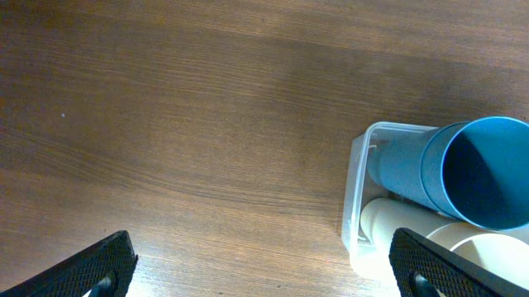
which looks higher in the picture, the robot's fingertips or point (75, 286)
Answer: The robot's fingertips.
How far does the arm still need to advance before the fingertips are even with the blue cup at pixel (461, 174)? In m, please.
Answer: 0.166 m.
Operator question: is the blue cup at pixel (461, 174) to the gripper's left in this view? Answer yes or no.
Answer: No.
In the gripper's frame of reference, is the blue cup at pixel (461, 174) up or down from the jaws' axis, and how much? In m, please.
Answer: Down by 0.073 m.
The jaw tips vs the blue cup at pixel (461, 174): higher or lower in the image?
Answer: Lower.
